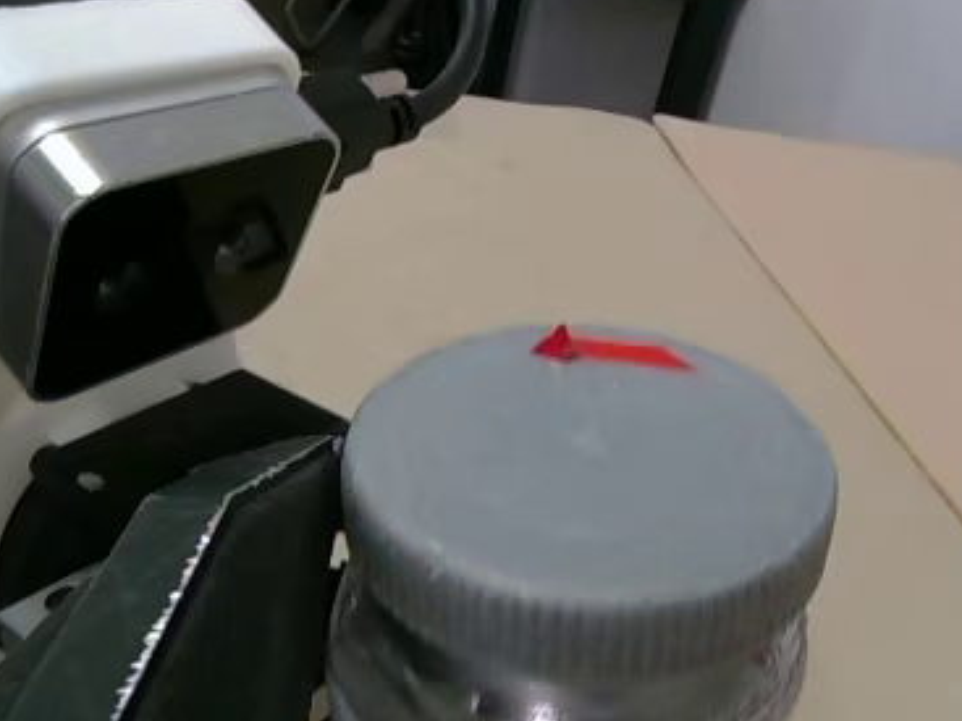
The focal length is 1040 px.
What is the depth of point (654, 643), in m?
0.078
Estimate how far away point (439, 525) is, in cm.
8.3
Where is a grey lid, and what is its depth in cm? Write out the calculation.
Position in the image: (580, 517)
Edge pixels: (344, 503), (834, 503)
Apparent size = 834 - 344 = 490 px
Physical size ≈ 4.2 cm
Distance from the camera = focal length * physical size / apparent size = 1040 * 4.2 / 490 = 8.9 cm
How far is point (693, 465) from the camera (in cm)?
9.2
